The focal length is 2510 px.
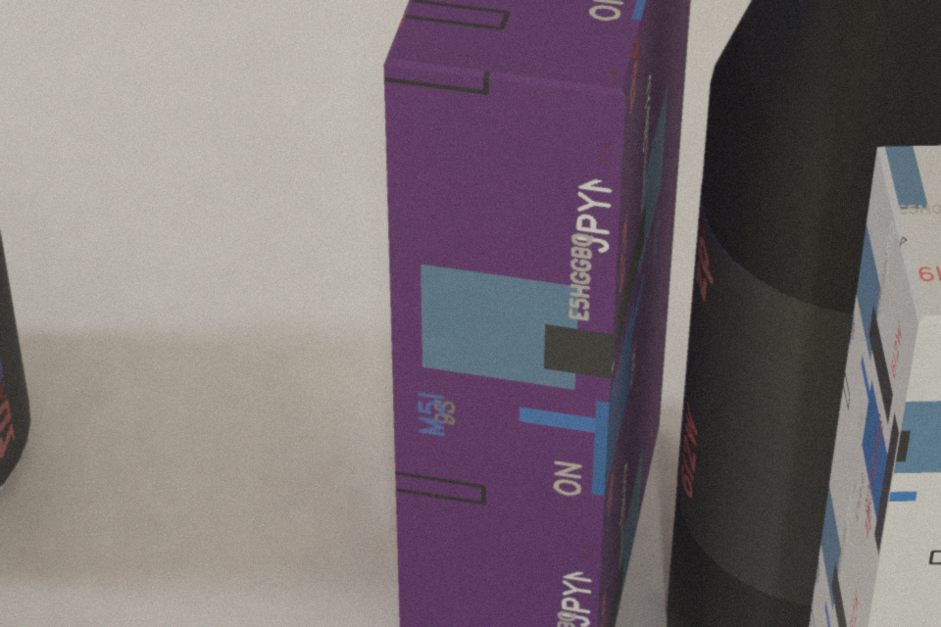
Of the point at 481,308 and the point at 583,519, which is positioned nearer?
the point at 481,308

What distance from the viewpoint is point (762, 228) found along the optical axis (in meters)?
0.421

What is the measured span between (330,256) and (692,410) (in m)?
0.159

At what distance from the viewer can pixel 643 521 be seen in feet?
1.780

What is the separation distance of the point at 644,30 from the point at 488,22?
25 millimetres

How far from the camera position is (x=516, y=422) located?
44.5 centimetres

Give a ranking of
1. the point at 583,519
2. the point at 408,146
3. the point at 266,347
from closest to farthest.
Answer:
1. the point at 408,146
2. the point at 583,519
3. the point at 266,347

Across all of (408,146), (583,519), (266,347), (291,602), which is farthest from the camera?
(266,347)

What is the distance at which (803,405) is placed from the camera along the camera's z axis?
0.439m

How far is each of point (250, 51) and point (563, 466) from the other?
249 millimetres

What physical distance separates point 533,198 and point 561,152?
1.1cm

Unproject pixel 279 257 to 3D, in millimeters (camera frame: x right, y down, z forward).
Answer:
(-46, -14, 606)

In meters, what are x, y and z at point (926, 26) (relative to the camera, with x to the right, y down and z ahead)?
(0.071, -0.045, 0.394)

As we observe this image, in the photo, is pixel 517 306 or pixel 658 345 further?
pixel 658 345

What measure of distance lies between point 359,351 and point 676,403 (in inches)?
2.93

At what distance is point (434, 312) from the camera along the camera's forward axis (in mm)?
431

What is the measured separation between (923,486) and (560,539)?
0.133m

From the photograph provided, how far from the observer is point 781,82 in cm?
40.8

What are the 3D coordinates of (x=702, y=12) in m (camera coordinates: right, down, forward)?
(0.063, -0.081, 0.679)

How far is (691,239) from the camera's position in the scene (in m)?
0.611

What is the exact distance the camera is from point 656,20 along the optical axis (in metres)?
0.421

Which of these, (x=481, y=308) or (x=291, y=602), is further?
(x=291, y=602)

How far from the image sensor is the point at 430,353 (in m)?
0.437
